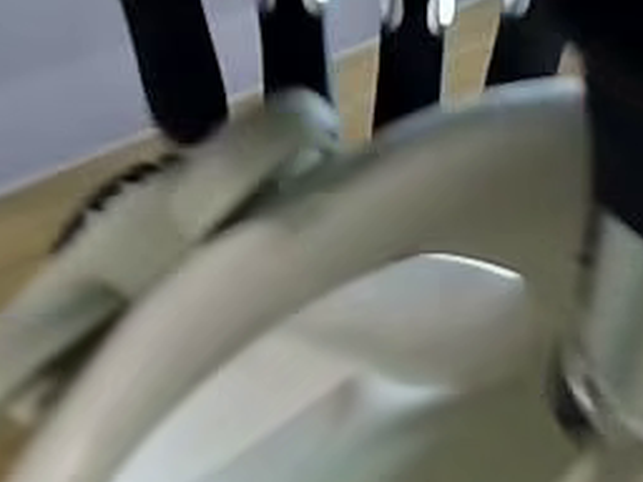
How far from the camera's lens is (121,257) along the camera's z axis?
0.12 m

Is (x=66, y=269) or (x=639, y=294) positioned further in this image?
(x=66, y=269)

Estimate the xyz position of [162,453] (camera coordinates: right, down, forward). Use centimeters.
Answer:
(-4.1, 5.6, 20.7)

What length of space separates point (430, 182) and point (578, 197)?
2.6 cm

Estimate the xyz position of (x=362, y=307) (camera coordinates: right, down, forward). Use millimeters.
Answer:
(11, 18, 208)

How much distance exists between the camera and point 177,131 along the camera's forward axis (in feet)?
0.57

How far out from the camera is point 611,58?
0.241 ft

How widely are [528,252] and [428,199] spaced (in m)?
0.02

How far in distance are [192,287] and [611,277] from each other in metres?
0.06

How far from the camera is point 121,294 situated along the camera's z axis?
0.389 ft

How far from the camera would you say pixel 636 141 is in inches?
3.02

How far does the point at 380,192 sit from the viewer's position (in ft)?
0.38

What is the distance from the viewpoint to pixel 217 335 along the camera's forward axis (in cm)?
11.6

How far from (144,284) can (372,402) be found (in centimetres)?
11.8

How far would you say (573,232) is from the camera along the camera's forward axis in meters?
0.13
